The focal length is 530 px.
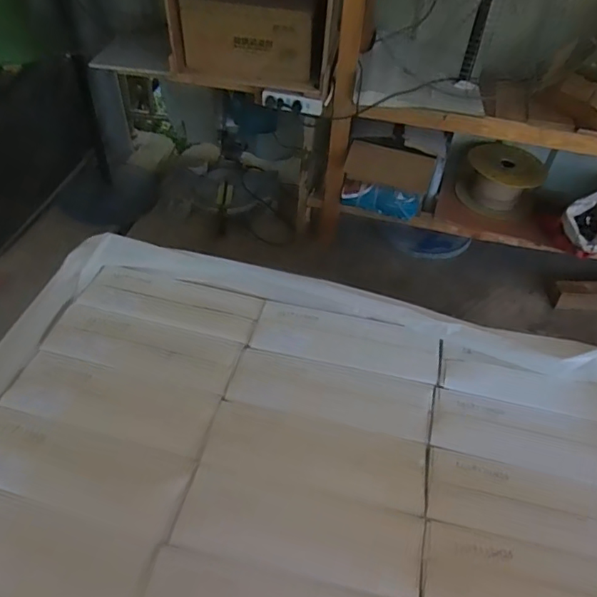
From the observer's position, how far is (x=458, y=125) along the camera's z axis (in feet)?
5.864

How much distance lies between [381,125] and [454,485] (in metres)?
1.473

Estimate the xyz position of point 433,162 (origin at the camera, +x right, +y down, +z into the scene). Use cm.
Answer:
(47.9, -48.4, 188.3)

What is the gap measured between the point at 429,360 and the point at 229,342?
1.094 ft

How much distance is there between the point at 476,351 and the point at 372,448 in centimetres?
24.4

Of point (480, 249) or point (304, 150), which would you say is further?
point (480, 249)

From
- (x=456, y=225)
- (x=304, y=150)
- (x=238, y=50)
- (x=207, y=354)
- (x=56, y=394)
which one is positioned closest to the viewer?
(x=56, y=394)

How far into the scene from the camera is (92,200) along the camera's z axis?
7.774 feet

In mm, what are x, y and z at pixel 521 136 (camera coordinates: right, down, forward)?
(758, -551, 1807)

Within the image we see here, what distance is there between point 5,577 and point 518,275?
199.1 centimetres

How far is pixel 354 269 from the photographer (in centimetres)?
219.1

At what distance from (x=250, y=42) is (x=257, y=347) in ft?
4.065

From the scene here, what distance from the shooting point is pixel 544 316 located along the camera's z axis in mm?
2074

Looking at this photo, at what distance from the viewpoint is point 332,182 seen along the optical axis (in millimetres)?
2038

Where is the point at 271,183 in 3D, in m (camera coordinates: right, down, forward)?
(-0.121, -0.511, 2.353)

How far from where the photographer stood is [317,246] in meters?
2.198

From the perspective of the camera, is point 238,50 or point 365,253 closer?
point 238,50

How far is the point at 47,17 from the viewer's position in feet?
5.999

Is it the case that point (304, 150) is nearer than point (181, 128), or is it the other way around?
point (304, 150)

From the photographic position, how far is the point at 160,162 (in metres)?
2.605

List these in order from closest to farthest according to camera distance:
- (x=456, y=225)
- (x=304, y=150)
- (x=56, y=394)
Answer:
(x=56, y=394) → (x=304, y=150) → (x=456, y=225)

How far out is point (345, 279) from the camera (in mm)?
2203

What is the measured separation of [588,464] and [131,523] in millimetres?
644
